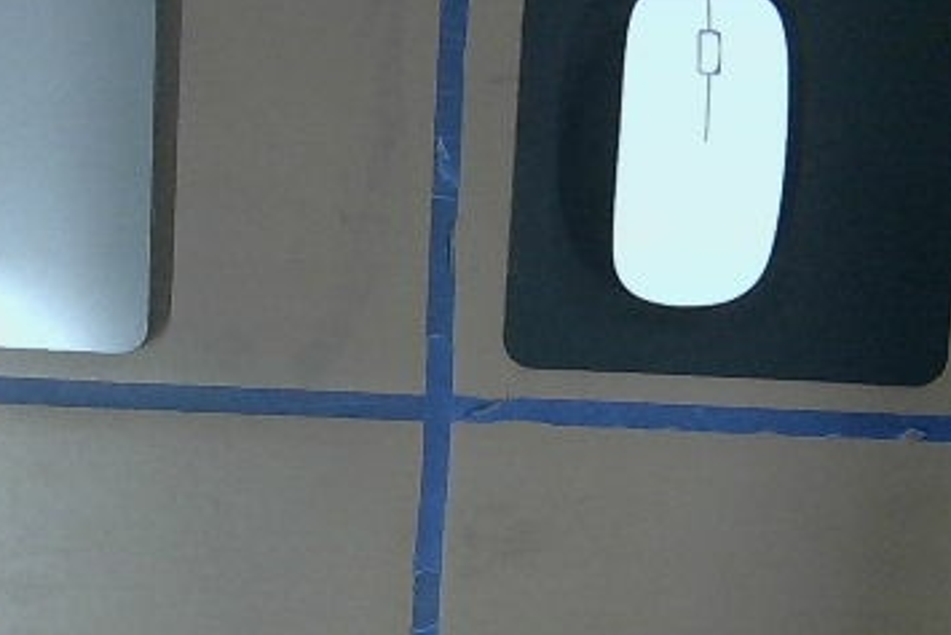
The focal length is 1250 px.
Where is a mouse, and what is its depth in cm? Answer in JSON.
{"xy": [703, 116], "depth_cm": 42.8}
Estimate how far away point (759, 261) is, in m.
0.438
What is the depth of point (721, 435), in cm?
46.6
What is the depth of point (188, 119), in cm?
44.7
